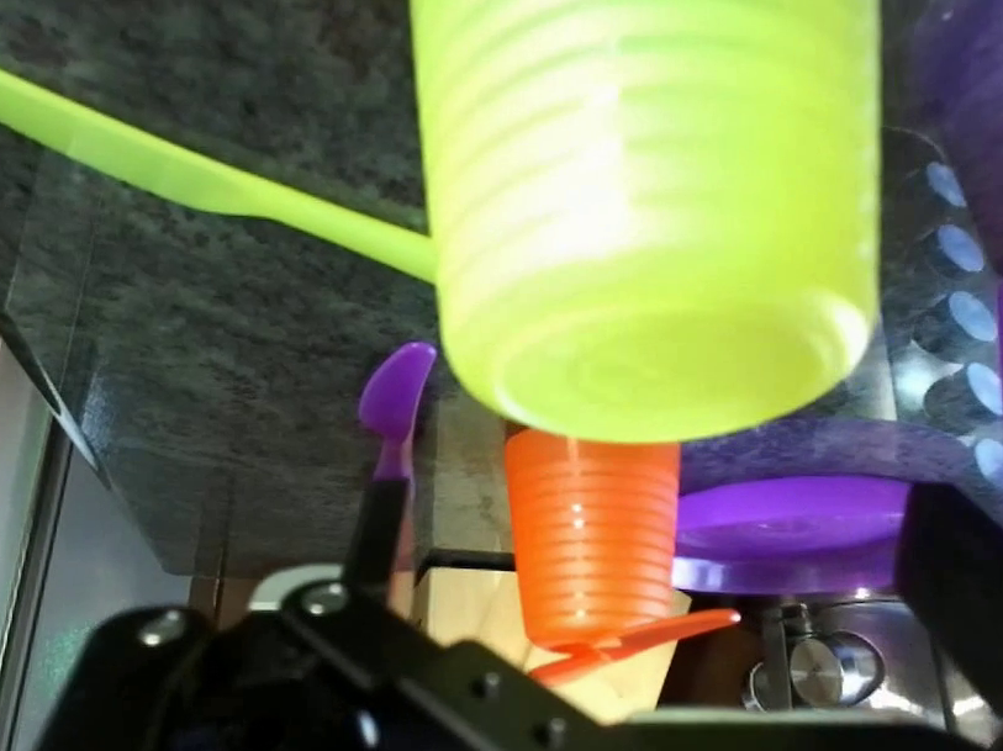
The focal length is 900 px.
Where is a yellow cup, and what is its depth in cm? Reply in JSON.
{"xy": [653, 95], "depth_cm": 10.1}
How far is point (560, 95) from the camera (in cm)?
10.4
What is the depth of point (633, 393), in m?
0.126
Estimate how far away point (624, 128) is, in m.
0.101
